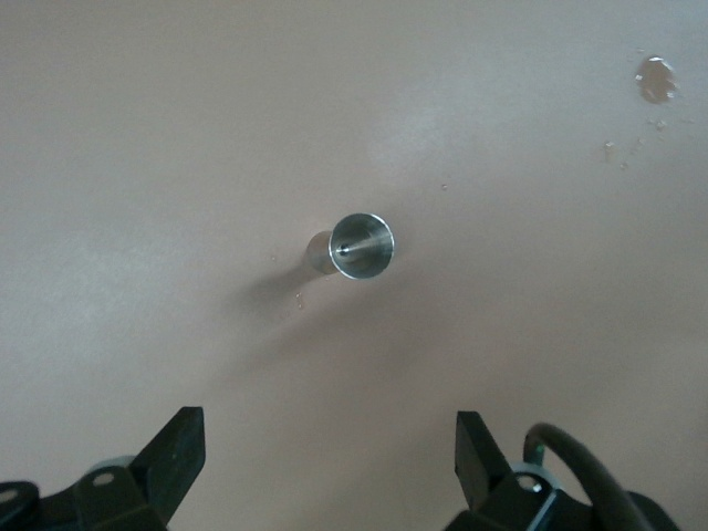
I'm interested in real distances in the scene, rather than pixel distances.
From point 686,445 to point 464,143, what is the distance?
485 mm

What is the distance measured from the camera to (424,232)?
0.446 metres

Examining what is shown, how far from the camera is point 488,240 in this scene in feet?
1.536

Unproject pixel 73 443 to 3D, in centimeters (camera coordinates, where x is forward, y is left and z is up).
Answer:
(35.5, 23.7, -14.4)

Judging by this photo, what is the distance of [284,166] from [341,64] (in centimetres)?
11.8

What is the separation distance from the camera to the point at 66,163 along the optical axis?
35.5cm

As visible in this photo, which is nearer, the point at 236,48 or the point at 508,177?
the point at 236,48

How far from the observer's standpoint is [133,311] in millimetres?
368

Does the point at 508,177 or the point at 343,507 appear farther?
the point at 508,177

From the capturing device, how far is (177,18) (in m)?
0.379

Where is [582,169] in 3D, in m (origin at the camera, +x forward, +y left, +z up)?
(0.505, -0.267, 0.119)

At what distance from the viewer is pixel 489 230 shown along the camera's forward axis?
46.8 cm

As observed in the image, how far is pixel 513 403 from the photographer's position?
1.564 feet

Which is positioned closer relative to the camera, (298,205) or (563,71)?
(298,205)

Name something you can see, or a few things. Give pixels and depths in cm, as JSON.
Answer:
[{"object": "jigger", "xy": [355, 246], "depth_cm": 31.7}]

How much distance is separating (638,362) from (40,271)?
2.119 ft

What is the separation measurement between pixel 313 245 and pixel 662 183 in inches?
18.08

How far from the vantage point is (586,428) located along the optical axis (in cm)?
50.5
